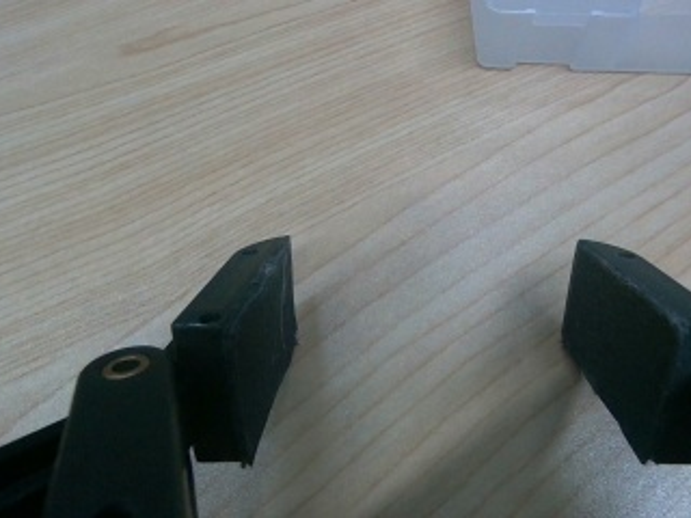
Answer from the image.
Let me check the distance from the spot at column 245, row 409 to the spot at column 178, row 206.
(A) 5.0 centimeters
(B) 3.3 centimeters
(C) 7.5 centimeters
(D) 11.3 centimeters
(C)
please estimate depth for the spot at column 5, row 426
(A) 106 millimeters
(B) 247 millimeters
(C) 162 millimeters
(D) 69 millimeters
(A)
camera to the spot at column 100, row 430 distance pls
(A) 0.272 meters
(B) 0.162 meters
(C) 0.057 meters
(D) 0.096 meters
(C)
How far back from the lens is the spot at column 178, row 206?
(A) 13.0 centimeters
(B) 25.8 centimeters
(A)
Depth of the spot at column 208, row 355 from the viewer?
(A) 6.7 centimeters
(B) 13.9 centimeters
(A)
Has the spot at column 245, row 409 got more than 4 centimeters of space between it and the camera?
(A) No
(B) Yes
(B)
